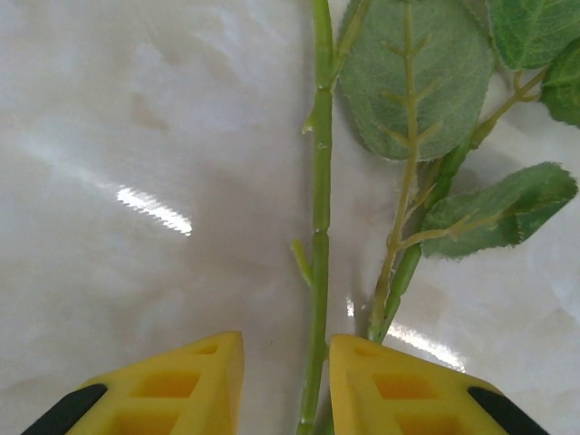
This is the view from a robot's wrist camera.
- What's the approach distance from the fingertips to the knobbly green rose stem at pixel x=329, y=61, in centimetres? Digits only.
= 3.6
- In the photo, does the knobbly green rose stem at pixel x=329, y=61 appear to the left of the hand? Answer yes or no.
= no
